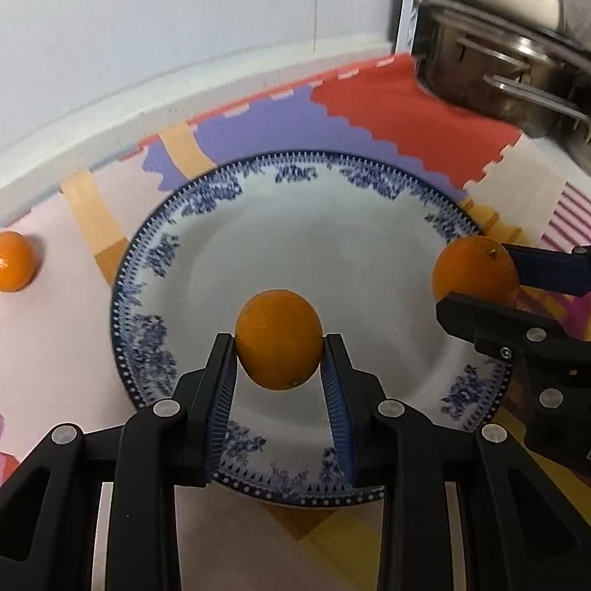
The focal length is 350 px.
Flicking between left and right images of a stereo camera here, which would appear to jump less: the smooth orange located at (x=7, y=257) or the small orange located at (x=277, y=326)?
The smooth orange
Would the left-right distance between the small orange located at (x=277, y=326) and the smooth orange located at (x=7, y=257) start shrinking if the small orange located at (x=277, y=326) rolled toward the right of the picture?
No
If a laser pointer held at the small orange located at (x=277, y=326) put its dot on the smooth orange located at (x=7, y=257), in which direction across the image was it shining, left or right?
Left
